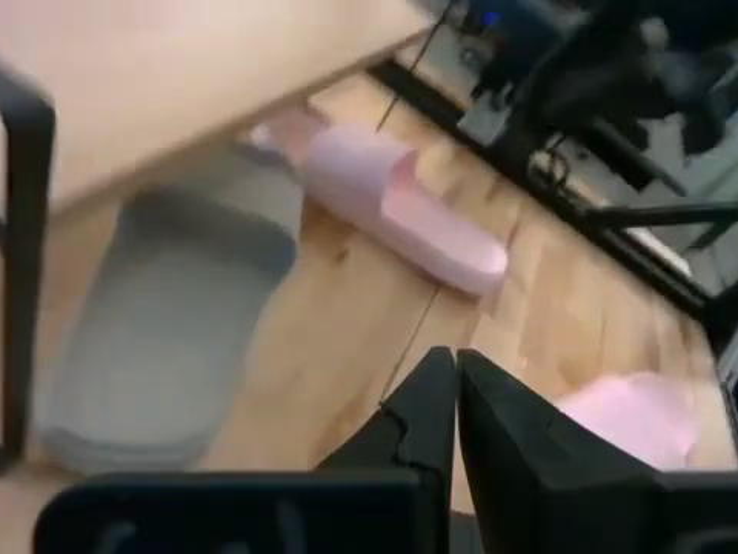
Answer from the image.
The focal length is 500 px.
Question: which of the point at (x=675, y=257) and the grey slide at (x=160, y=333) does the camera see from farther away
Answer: the point at (x=675, y=257)

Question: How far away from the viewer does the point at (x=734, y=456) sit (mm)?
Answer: approx. 475 millimeters

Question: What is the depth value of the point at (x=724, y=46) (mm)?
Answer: approx. 272 millimeters

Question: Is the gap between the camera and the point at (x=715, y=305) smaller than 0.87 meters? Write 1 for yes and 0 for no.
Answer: 1

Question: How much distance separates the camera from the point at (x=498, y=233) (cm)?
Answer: approx. 55.0 centimeters

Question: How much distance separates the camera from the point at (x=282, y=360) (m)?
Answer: approx. 0.311 meters

